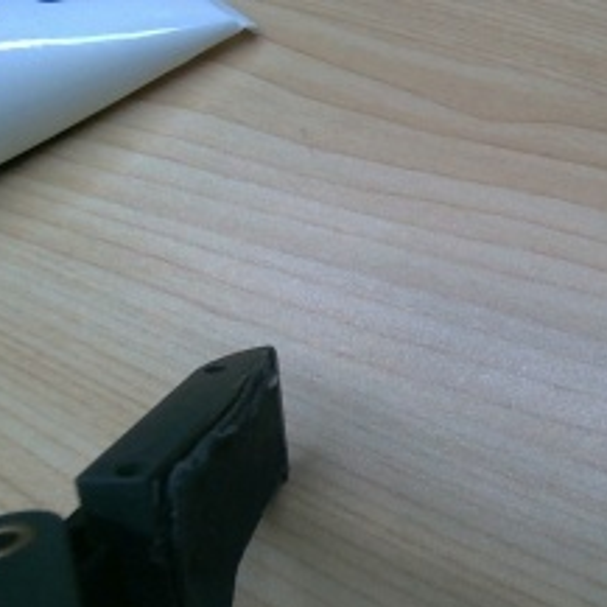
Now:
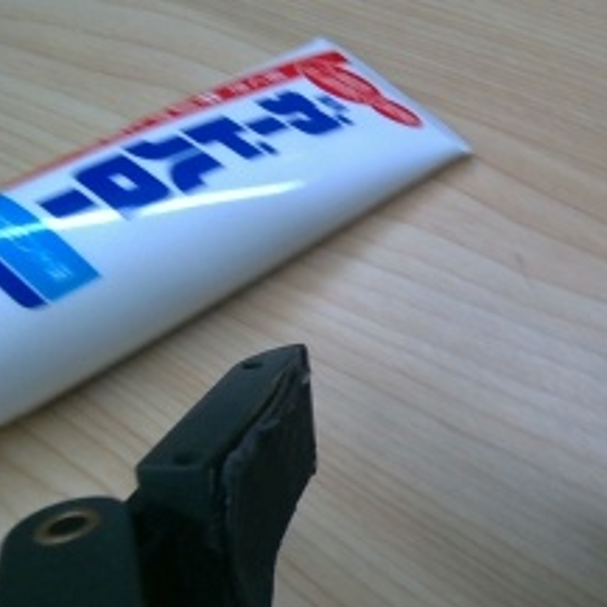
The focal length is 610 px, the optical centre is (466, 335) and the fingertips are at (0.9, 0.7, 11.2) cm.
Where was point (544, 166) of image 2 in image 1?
[338, 39]
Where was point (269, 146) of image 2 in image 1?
out of view
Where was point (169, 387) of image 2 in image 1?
out of view
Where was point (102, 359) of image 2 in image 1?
out of view
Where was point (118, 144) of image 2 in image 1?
out of view
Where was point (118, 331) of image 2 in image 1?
out of view
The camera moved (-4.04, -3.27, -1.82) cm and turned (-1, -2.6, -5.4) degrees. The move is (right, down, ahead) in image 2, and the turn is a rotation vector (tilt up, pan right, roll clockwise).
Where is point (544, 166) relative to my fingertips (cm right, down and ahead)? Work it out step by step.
Same point in image 1: (338, 39)
Lens distortion: small
Without the rotation = (338, 39) rotated by (1, 2.6, 5.4) degrees = (394, 19)
Parallax in x = 394 - 544 = -150 px
Pixels from centre = 394 - 466 = -72 px
Depth = (focal length · move right - pixels from centre · move ahead) / parallax = (610 · (-4.04) - (-72) · (-1.82)) / (-150) = (-2464.4 - 131.04) / (-150) = -2595.44 / (-150) = 17.3 cm
Right of the camera = (x - centre x) · depth / focal length = (544 - 466) · 17.3 / 610 = 2.2 cm
Down from the camera = (y - centre y) · depth / focal length = (166 - 335) · 17.3 / 610 = -4.8 cm
From the fingertips = (right, down, depth) - fingertips = (2.2, -4.8, 17.3) - (0.9, 0.7, 11.2) = (1.3, -5.5, 6.1) cm
Is that point where the fingertips would close? no
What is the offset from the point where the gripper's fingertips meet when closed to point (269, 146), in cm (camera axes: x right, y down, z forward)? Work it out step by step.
Same point in image 1: out of view, so can't triangulate
Depth by eye ≈ 14.6 cm
Right of the camera = (x - centre x) · depth / focal length = (269 - 466) · 14.6 / 610 = -4.7 cm
Down from the camera = (y - centre y) · depth / focal length = (146 - 335) · 14.6 / 610 = -4.5 cm
From the fingertips = (right, down, depth) - fingertips = (-4.7, -4.5, 14.6) - (0.9, 0.7, 11.2) = (-5.6, -5.2, 3.4) cm
Is that point where the fingertips would close? no
